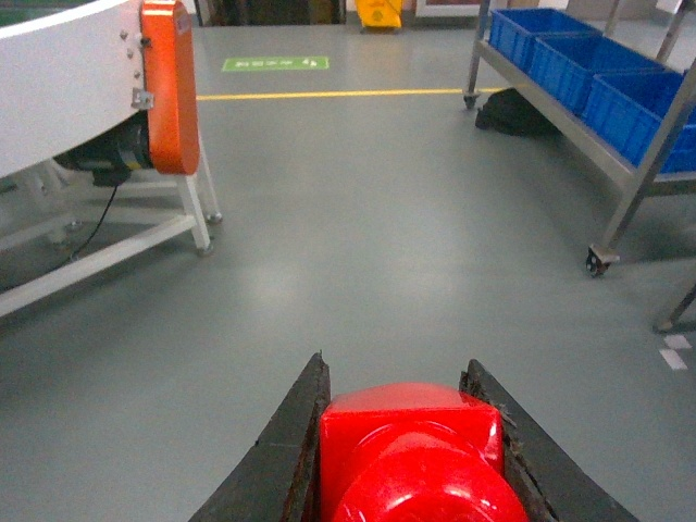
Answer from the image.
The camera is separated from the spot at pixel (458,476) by 63mm.
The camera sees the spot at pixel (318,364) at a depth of 88mm.
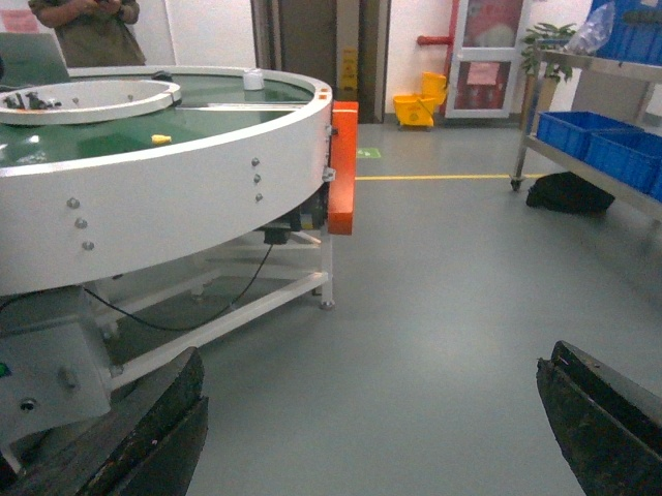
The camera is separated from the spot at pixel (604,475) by 82mm.
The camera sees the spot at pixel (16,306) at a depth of 966mm.
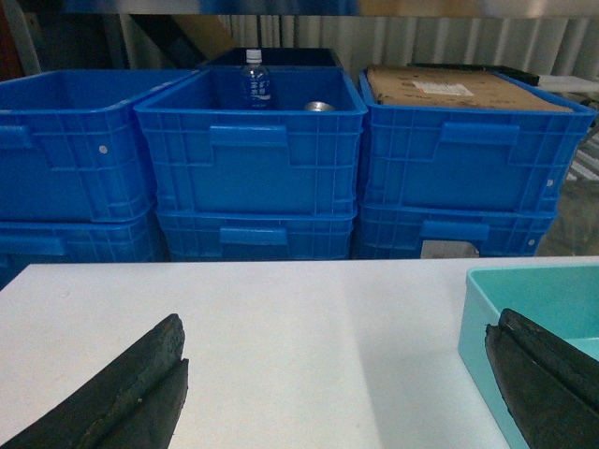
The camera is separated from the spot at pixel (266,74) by 786mm.
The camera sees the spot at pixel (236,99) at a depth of 868mm.
